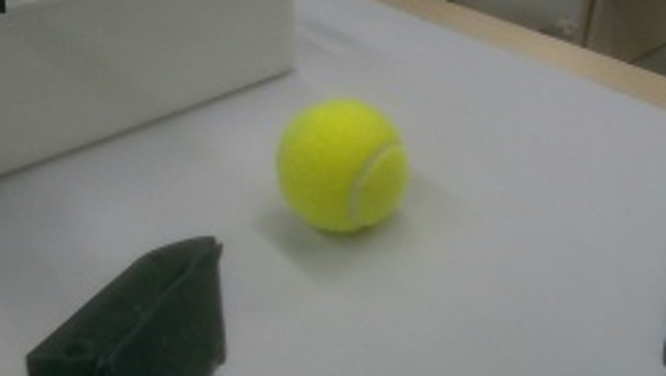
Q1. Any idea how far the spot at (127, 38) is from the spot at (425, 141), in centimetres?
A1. Roughly 19.5 cm

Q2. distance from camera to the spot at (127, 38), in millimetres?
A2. Roughly 377 mm

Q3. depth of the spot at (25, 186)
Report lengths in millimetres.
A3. Roughly 364 mm

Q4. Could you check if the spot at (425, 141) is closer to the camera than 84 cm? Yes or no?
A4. Yes

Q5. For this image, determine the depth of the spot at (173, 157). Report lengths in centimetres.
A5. Roughly 38.1 cm

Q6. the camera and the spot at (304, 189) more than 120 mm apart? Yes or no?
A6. Yes

